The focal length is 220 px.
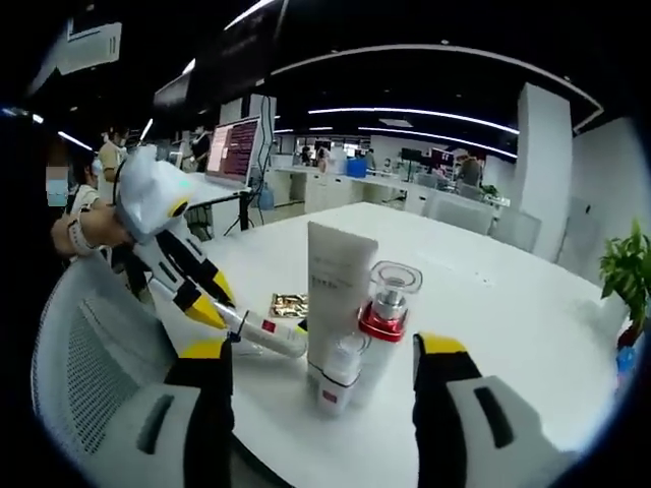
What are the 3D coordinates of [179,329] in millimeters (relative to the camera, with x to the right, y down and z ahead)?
(-222, 134, 257)

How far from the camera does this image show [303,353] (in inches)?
9.06

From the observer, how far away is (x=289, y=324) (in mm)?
309

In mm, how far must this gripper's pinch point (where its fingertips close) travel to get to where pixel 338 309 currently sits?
40

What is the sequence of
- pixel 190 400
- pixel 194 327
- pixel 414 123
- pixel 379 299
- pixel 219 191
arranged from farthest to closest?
pixel 414 123 → pixel 219 191 → pixel 194 327 → pixel 379 299 → pixel 190 400

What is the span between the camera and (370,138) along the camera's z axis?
519.1 cm

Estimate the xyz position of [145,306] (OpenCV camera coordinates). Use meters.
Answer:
(-0.326, 0.116, 0.281)

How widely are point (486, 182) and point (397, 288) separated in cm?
569.5

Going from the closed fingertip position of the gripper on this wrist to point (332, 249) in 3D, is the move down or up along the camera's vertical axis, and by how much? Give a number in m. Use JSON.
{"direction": "up", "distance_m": 0.051}

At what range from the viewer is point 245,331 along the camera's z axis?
8.49 inches

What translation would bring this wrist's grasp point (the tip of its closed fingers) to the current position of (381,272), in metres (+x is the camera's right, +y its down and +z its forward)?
(0.031, -0.034, 0.021)

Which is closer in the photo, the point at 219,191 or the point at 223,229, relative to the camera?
the point at 219,191

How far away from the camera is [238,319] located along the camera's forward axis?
216mm

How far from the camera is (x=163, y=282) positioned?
16.3 centimetres

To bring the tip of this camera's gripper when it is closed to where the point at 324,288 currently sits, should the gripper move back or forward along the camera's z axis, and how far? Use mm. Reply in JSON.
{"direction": "forward", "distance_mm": 43}

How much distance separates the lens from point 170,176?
15.1 centimetres

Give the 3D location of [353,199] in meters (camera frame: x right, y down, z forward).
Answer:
(0.412, -0.597, 2.861)

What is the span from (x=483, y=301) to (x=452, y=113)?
4.628 meters

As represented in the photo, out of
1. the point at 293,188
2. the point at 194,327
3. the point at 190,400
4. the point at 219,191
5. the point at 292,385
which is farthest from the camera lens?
the point at 293,188

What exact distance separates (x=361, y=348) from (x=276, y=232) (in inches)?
22.41

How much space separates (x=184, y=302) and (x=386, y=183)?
2.624m

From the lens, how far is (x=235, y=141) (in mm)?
639

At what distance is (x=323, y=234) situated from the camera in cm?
16.5

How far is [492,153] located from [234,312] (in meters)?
6.140

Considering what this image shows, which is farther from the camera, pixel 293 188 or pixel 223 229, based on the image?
pixel 293 188

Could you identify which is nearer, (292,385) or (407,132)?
(292,385)

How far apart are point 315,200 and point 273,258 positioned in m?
2.704
